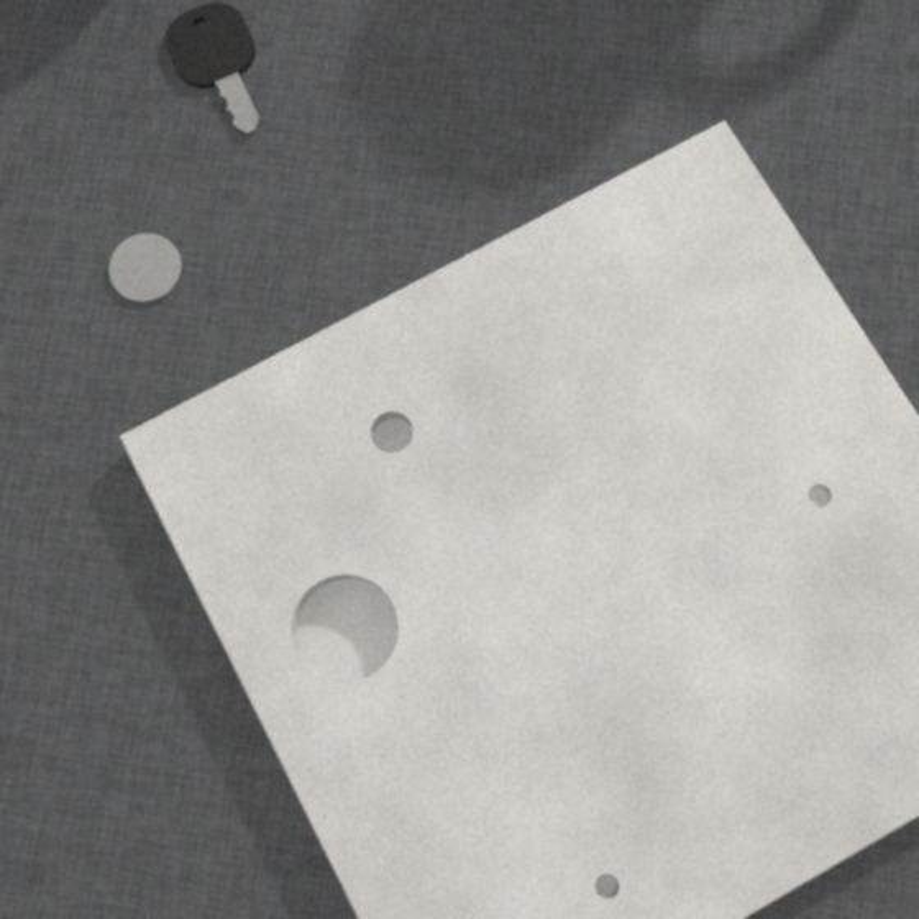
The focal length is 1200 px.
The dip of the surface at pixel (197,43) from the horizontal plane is 0°.
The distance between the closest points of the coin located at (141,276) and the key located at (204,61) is 4 cm.
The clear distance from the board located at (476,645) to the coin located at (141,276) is 4 cm.
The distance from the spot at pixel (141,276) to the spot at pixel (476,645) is 15 cm.
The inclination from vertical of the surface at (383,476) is 90°.
